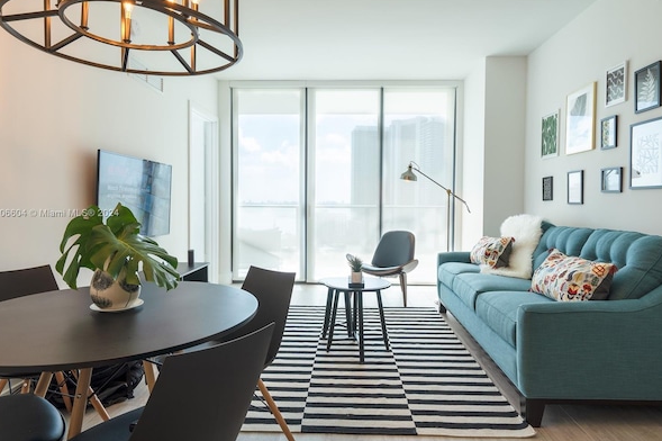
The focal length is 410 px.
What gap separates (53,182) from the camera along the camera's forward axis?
257 centimetres

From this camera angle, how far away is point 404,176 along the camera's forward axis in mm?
4859

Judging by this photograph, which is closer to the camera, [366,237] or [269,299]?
[269,299]

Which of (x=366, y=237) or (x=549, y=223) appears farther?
(x=366, y=237)

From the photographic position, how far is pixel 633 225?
283 centimetres

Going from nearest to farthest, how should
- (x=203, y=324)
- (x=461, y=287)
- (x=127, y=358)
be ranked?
(x=127, y=358) → (x=203, y=324) → (x=461, y=287)

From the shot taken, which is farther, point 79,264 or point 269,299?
point 269,299

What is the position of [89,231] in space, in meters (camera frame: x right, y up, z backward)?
(-0.88, -0.04, -1.50)

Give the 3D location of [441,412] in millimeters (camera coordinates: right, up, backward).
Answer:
(610, -1059, -2288)

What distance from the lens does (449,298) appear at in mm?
3914

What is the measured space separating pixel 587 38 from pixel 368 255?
11.4 ft

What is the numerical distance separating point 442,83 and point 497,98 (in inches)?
42.7

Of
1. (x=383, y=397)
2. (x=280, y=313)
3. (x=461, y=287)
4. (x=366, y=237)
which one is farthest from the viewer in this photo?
(x=366, y=237)

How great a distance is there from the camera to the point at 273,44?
14.0 feet

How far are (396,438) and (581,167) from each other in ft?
9.19

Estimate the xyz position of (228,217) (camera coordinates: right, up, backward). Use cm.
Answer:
(-142, 4, -574)

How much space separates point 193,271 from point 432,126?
374 centimetres

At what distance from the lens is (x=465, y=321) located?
333cm

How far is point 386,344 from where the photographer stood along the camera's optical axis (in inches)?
128

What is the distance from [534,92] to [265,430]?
165 inches

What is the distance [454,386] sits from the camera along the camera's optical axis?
2.59m

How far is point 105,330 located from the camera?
1.33m

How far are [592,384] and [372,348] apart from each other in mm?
1539
